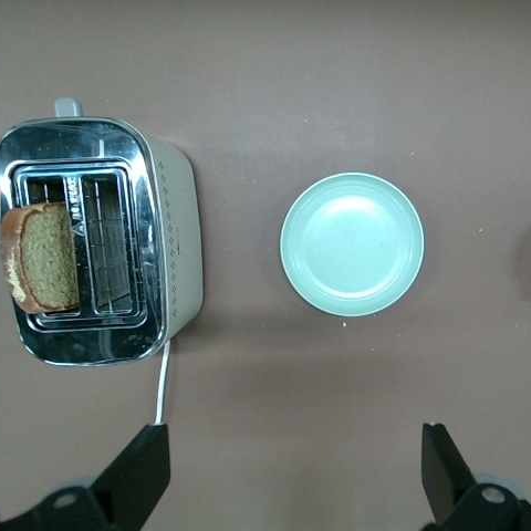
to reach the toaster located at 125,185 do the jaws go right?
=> No.
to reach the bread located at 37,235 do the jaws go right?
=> No.
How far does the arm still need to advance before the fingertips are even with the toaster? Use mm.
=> About 261 mm.
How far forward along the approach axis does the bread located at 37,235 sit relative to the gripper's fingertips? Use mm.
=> About 237 mm.
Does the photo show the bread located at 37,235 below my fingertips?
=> No.
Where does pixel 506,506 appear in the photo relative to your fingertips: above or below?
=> Below.
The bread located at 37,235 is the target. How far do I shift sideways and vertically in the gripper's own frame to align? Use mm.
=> 257 mm left, then 74 mm up.
